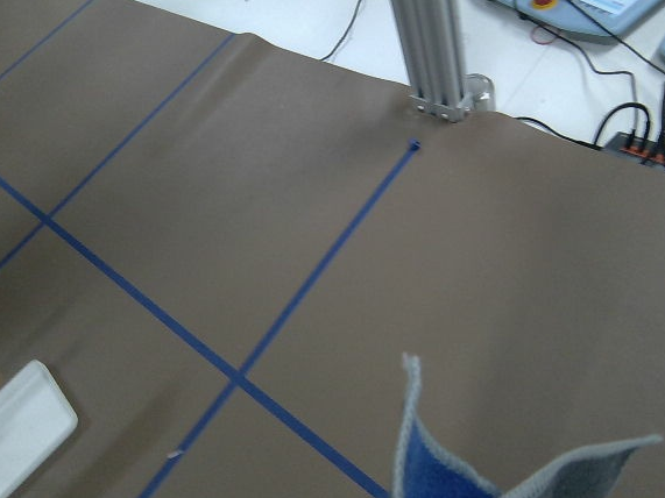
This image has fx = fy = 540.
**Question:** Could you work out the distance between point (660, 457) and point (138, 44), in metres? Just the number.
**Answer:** 0.930

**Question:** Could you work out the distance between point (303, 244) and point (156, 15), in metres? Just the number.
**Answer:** 0.610

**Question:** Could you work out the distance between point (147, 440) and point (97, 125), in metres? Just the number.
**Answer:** 0.515

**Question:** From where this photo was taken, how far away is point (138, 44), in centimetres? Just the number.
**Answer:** 92.2

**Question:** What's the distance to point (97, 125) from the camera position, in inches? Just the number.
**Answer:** 32.8

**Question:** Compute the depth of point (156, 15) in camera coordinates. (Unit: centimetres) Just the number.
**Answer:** 95.6

